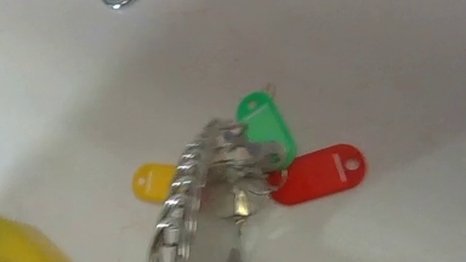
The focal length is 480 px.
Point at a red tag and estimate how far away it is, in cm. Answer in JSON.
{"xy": [335, 169], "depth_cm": 22.7}
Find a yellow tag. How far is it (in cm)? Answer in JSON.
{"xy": [152, 178], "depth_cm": 27.4}
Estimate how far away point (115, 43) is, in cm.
31.9
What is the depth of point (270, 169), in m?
0.234
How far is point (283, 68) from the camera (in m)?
0.259
